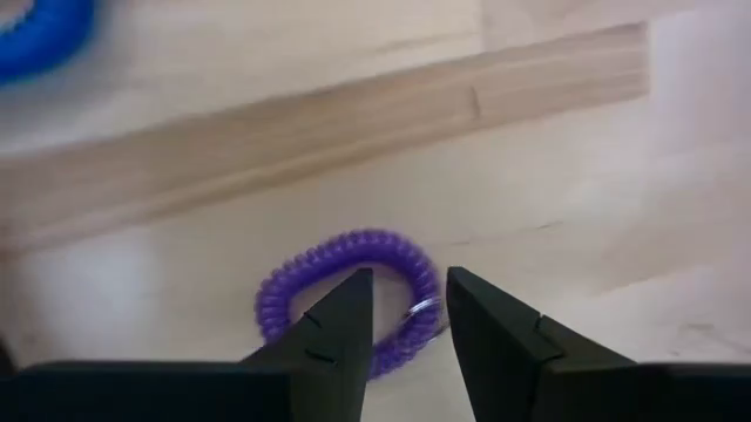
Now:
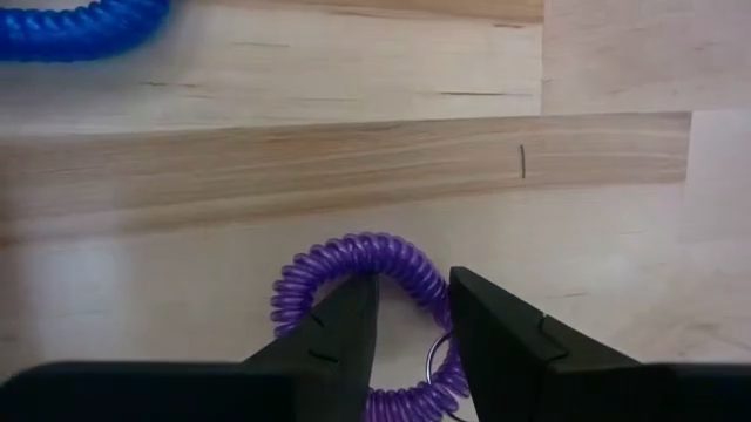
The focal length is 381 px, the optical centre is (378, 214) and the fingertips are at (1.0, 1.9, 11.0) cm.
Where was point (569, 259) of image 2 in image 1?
[537, 191]
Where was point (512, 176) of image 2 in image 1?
[467, 118]
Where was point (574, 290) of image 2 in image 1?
[546, 221]
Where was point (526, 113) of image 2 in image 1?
[469, 52]
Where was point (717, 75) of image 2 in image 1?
out of view
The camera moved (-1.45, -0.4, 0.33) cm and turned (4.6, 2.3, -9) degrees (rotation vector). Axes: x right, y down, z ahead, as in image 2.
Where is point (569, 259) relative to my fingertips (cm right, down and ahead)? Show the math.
In image 1: (537, 191)
Lens distortion: small
Without the rotation = (537, 191) rotated by (-4.6, -2.3, 9) degrees = (519, 245)
Disparity in x = 519 - 569 = -50 px
Pixels from centre = 519 - 378 = 141 px
Depth = (focal length × move right - pixels from centre × move ahead) / disparity = (381 × (-1.45) - 141 × 0.33) / (-50) = (-552.45 - 46.53) / (-50) = -598.98 / (-50) = 12.0 cm
Right of the camera = (x - centre x) × depth / focal length = (569 - 378) × 12.0 / 381 = 6.0 cm
Down from the camera = (y - centre y) × depth / focal length = (259 - 214) × 12.0 / 381 = 1.4 cm
From the fingertips = (right, down, depth) - fingertips = (6.0, 1.4, 12.0) - (1.0, 1.9, 11.0) = (5.0, -0.5, 1.0) cm
If I closed now, would that point be between the fingertips? no
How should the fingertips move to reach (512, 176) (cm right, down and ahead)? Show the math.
In image 1: (467, 118)
Lens distortion: small
Without the rotation = (467, 118) rotated by (-4.6, -2.3, 9) degrees = (461, 164)
Disparity in x = 461 - 512 = -51 px
Pixels from centre = 461 - 378 = 83 px
Depth = (focal length × move right - pixels from centre × move ahead) / disparity = (381 × (-1.45) - 83 × 0.33) / (-51) = (-552.45 - 27.39) / (-51) = -579.84 / (-51) = 11.4 cm
Right of the camera = (x - centre x) × depth / focal length = (512 - 378) × 11.4 / 381 = 4.0 cm
Down from the camera = (y - centre y) × depth / focal length = (176 - 214) × 11.4 / 381 = -1.1 cm
From the fingertips = (right, down, depth) - fingertips = (4.0, -1.1, 11.4) - (1.0, 1.9, 11.0) = (3.0, -3.0, 0.4) cm
If I closed now, would that point be between the fingertips? no
